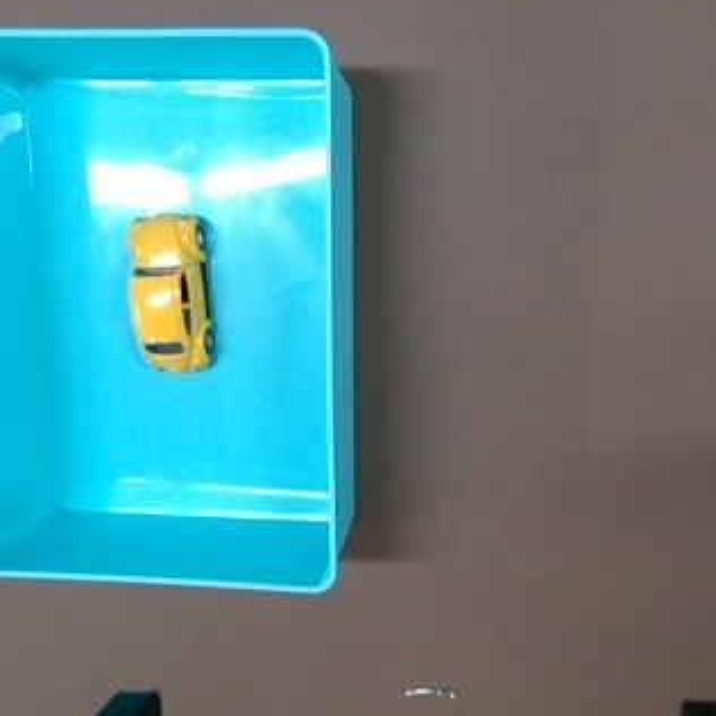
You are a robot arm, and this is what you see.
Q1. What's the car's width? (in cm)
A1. 5.0 cm

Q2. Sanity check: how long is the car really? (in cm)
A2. 10.4 cm

